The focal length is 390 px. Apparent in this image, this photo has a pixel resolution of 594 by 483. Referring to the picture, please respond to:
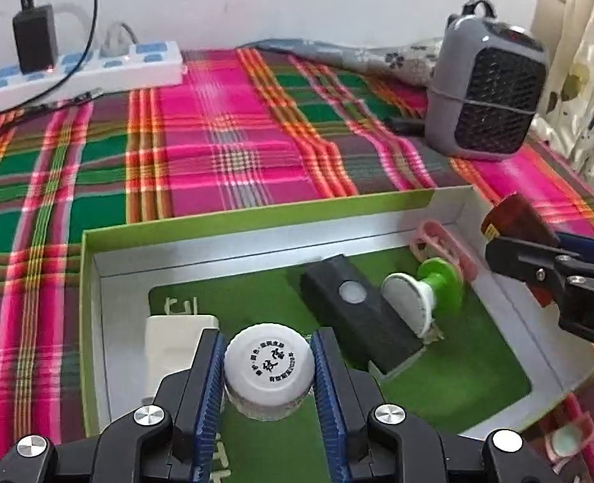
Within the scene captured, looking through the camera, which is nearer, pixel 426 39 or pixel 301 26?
pixel 301 26

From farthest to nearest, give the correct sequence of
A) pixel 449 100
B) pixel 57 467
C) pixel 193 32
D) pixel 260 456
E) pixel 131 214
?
pixel 193 32 → pixel 449 100 → pixel 131 214 → pixel 260 456 → pixel 57 467

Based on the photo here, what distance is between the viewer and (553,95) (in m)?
0.524

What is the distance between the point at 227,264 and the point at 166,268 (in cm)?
3.2

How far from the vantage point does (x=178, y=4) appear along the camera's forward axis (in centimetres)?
40.3

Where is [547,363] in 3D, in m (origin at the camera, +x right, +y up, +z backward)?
(0.153, -0.073, -0.195)

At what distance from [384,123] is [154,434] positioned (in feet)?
1.164

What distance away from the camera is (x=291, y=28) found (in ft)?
1.535

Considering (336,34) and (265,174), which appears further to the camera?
(336,34)

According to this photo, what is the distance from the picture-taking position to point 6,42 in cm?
35.0

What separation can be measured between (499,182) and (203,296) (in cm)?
28.2

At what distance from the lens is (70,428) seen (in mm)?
132

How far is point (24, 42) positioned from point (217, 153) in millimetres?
240

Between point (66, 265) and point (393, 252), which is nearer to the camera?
point (66, 265)

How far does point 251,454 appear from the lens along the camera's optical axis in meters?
0.142

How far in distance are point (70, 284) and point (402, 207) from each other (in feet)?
0.640

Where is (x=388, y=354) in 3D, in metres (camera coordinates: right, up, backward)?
(0.040, -0.049, -0.161)

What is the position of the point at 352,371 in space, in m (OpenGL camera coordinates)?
(0.014, -0.032, -0.094)

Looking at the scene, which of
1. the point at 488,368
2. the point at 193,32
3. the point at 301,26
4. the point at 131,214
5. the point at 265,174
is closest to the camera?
the point at 488,368

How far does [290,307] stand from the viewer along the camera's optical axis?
0.643ft

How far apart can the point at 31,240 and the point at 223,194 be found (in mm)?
126

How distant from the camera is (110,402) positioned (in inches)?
5.66

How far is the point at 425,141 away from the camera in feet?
1.129
